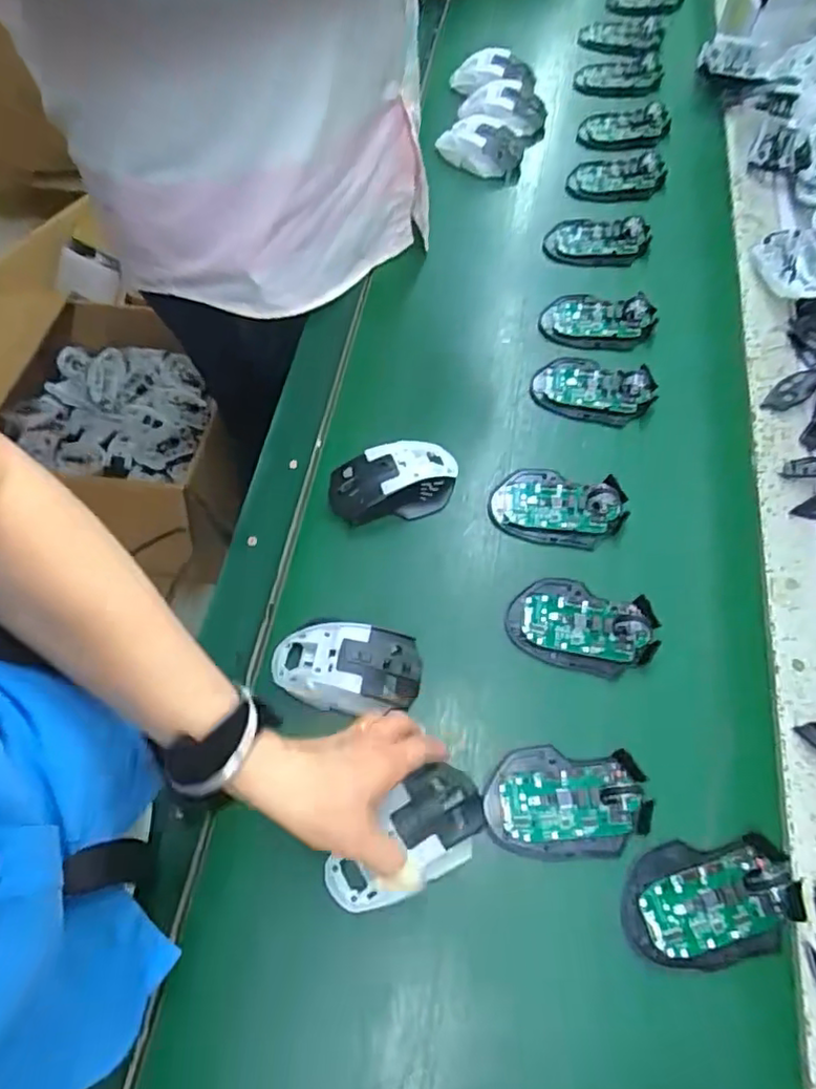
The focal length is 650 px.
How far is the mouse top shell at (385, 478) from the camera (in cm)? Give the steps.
Opposite edges: (328, 488), (458, 475)
Physical size ≈ 11.6 cm
Size in pixels = sqrt((458 - 328)^2 + (488 - 475)^2) = 131 px
Distance = focal length * physical size / size in pixels = 650 * 11.6 / 131 = 57.6 cm
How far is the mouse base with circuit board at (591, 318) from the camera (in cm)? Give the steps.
Opposite edges: (537, 322), (658, 321)
Physical size ≈ 12.6 cm
Size in pixels = sqrt((658 - 537)^2 + (322 - 321)^2) = 121 px
Distance = focal length * physical size / size in pixels = 650 * 12.6 / 121 = 67.7 cm
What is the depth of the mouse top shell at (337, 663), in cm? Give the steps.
Opposite edges: (270, 661), (421, 676)
Physical size ≈ 11.6 cm
Size in pixels = sqrt((421 - 270)^2 + (676 - 661)^2) = 152 px
Distance = focal length * physical size / size in pixels = 650 * 11.6 / 152 = 49.6 cm
